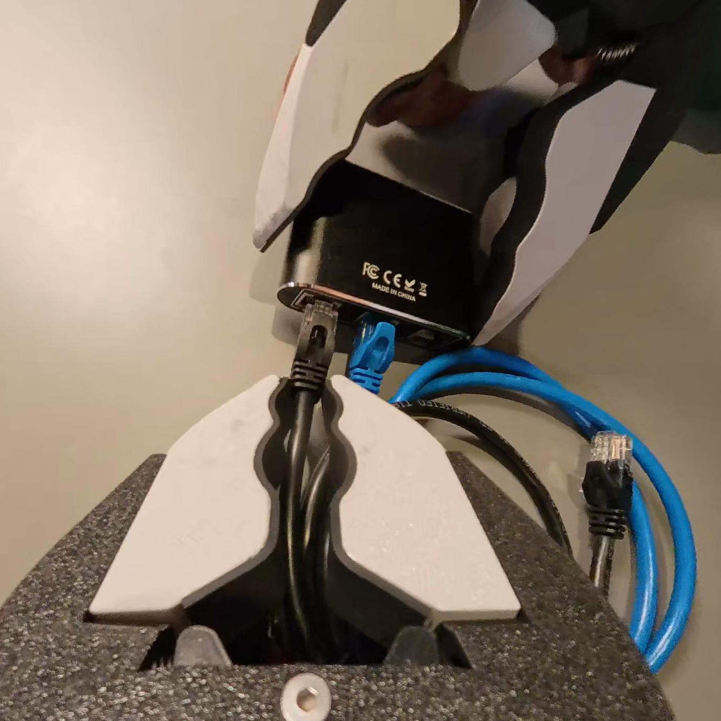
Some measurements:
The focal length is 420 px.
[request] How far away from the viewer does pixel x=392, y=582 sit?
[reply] Somewhere near 0.064 meters.
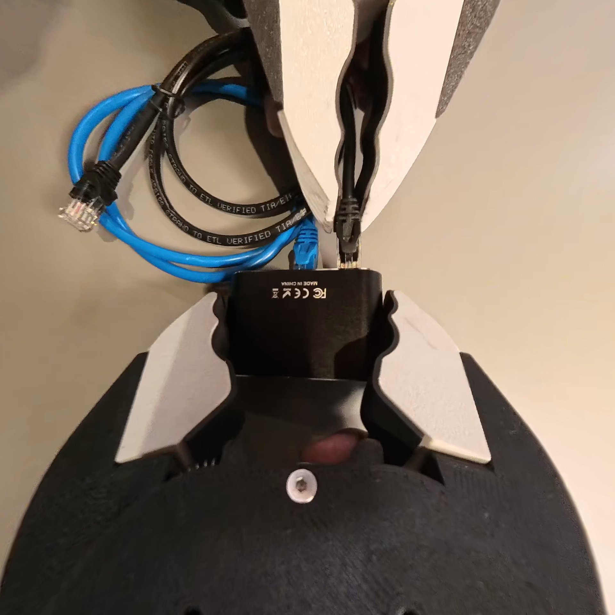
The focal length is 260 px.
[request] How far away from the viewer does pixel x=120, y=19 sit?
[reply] Somewhere near 0.171 meters.
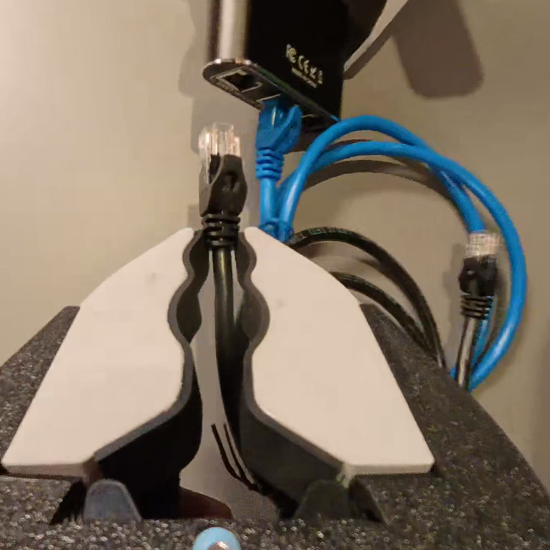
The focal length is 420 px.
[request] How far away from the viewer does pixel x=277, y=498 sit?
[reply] Somewhere near 0.171 meters.
